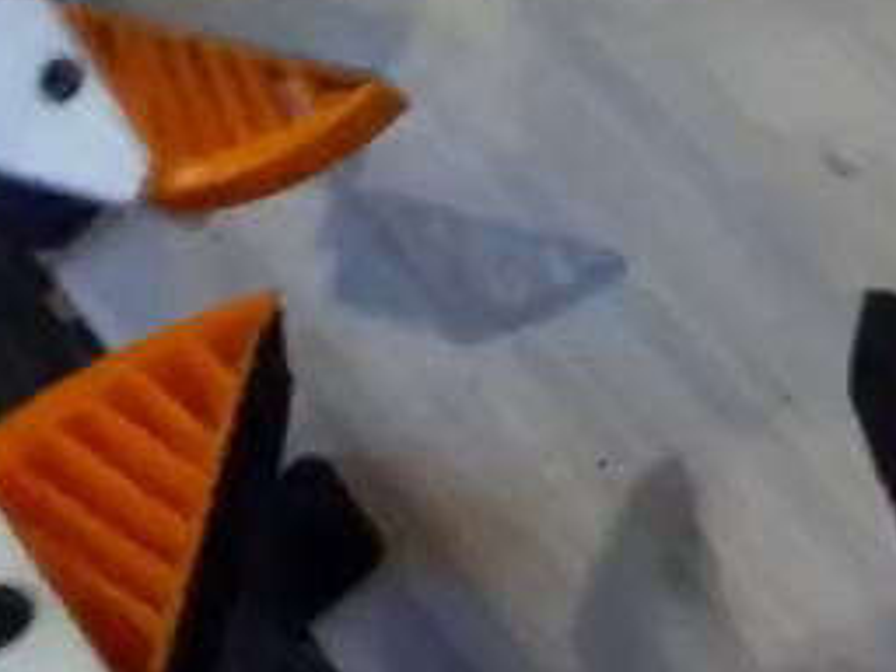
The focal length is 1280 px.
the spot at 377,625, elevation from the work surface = 0.00 metres.
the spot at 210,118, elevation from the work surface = 0.18 metres.
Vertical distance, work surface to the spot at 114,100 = 0.18 metres.
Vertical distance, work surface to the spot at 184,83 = 0.18 metres.
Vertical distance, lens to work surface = 0.41 metres.
